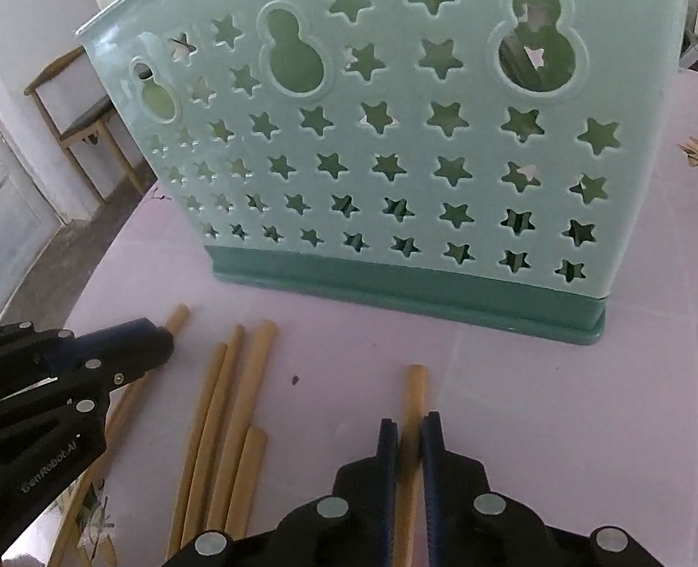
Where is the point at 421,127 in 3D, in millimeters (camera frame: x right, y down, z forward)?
(17, -40, 94)

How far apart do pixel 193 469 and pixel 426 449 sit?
9.4cm

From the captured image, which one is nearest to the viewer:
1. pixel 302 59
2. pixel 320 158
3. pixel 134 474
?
pixel 302 59

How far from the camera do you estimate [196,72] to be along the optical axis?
102 mm

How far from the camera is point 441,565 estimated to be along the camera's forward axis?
0.193ft

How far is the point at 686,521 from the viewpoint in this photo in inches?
2.90

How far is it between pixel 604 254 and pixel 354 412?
98 millimetres

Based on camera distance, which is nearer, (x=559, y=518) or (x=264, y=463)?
(x=559, y=518)

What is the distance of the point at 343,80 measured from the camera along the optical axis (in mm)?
90

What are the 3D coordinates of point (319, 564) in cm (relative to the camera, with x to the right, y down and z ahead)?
(-0.7, 5.1, 6.0)

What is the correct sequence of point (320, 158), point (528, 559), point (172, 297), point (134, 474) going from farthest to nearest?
point (172, 297) → point (134, 474) → point (320, 158) → point (528, 559)

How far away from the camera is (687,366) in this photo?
106mm

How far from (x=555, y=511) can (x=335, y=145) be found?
0.128 meters

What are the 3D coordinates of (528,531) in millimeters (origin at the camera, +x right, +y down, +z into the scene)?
(33, 47, 59)

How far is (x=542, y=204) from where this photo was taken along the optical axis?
0.096 m

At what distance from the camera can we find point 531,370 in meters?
0.126

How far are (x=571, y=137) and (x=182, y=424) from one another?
169mm

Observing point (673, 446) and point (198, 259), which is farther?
point (198, 259)

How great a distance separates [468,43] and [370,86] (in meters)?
0.027

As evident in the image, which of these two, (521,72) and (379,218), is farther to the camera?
(379,218)

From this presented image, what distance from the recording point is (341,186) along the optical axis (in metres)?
0.122

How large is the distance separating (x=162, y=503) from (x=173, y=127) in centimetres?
14.2

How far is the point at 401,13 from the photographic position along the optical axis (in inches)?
2.78
